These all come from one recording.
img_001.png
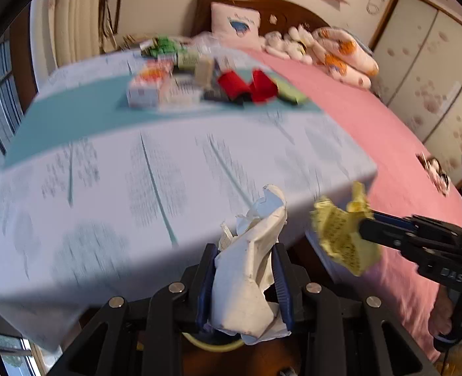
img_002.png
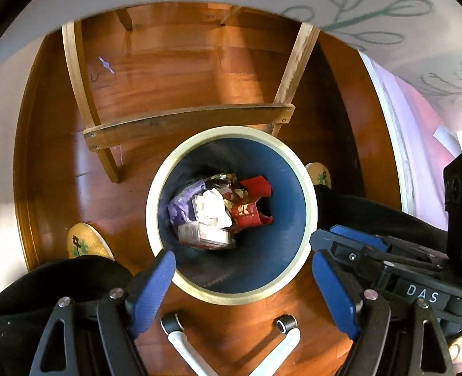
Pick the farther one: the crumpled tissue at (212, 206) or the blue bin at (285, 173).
The crumpled tissue is deeper.
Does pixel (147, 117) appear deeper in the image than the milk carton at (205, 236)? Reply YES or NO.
NO.
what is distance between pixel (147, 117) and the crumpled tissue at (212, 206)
About 20.6cm apart.
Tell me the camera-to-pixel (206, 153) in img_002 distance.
31.7cm or so.
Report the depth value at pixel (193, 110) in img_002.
It's about 33.6cm away.
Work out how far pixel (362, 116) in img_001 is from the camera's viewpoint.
It's about 93.7cm away.
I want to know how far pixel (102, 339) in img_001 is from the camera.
Maybe 4.6cm.
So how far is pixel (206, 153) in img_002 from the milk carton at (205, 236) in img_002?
Straight line: 15.9cm.
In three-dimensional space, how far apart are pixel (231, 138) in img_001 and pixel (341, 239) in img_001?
Approximately 19.2cm.
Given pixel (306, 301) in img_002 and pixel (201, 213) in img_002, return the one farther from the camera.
Probably pixel (306, 301) in img_002.
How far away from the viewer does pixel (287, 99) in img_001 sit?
It's 38.6cm away.
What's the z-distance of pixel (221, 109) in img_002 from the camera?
Approximately 35.0cm.
